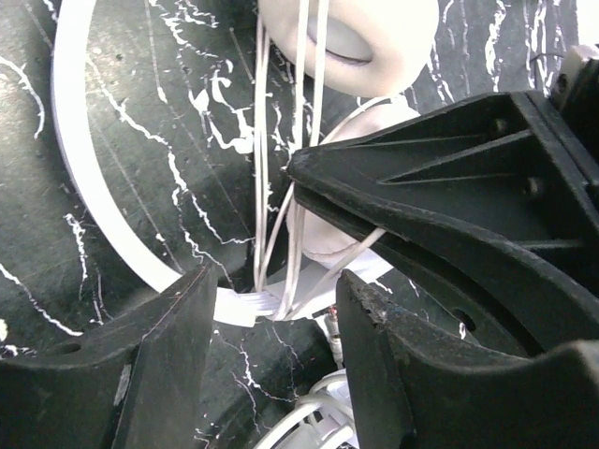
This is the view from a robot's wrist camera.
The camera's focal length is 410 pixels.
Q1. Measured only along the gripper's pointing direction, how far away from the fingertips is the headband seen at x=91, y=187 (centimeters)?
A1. 2.8 centimeters

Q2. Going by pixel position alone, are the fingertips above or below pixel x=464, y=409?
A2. above

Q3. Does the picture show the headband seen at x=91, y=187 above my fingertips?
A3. yes

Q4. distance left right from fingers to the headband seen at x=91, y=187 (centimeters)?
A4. left by 6.9 centimeters

